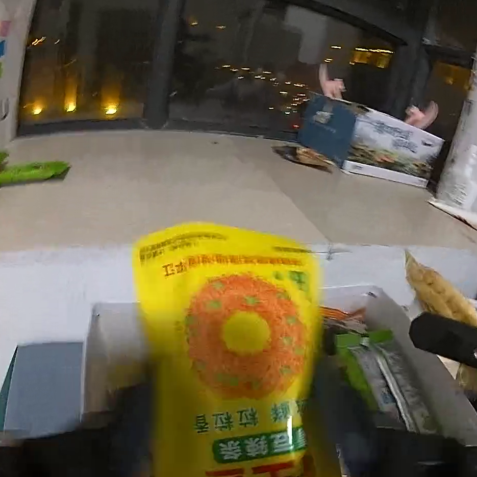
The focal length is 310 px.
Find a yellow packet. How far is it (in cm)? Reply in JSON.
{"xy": [227, 301], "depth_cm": 10.1}
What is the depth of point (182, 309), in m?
0.102
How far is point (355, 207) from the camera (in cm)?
48.1
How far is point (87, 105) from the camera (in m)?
0.628
